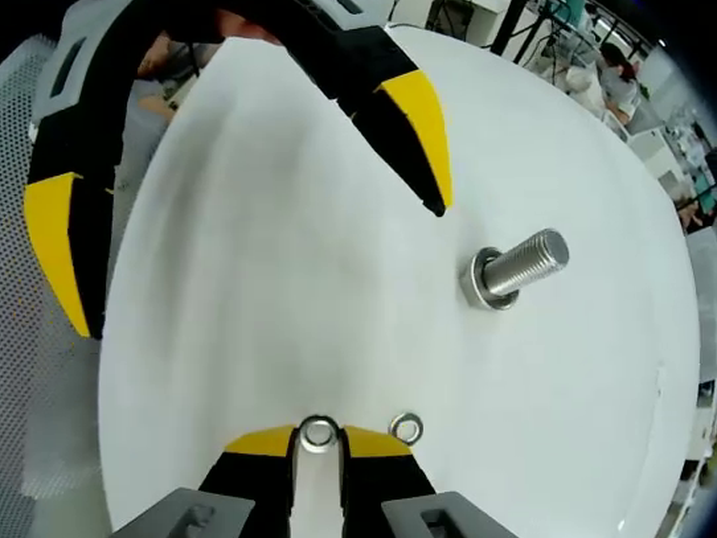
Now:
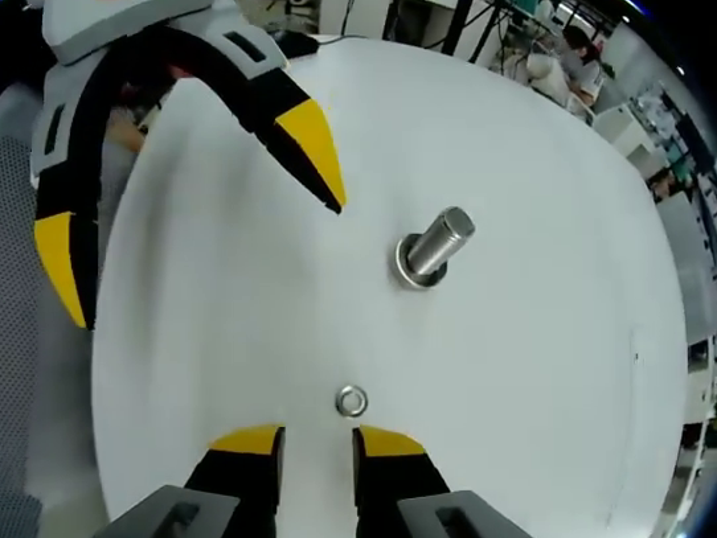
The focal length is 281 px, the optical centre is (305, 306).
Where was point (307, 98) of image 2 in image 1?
[415, 68]
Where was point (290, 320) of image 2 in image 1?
[344, 334]
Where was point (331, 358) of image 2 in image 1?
[387, 382]
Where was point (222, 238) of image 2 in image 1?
[268, 227]
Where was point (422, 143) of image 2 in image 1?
[488, 146]
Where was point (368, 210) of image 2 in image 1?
hidden
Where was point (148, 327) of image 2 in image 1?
[170, 325]
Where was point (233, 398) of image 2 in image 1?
[268, 419]
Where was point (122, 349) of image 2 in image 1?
[136, 347]
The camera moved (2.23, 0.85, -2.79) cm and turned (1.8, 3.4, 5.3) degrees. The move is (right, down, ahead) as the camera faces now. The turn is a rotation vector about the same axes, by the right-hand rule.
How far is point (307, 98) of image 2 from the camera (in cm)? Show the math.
In image 1: (415, 68)
Lens distortion: too large to triangulate
Depth: about 9.4 cm
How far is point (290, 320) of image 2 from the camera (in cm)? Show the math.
In image 1: (344, 334)
Lens distortion: small
With the camera's turn undone = (344, 334) rotated by (-1.8, -3.4, -5.3) degrees = (330, 340)
Parallax in x = 330 - 290 = 40 px
Pixels from centre = 330 - 305 = 25 px
Depth = (focal length * move right - pixels from centre * move ahead) / parallax = (281 * 2.23 - 25 * (-2.79)) / 40 = (626.63 - (-69.75)) / 40 = 696.38 / 40 = 17.4 cm
